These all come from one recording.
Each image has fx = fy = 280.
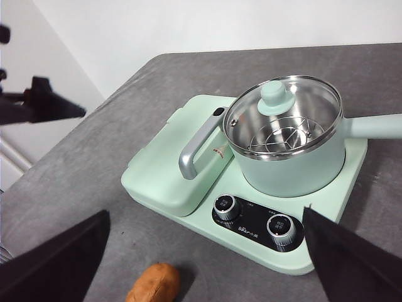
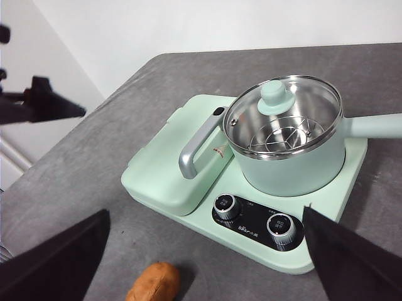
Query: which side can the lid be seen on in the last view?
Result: right
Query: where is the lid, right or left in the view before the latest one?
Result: right
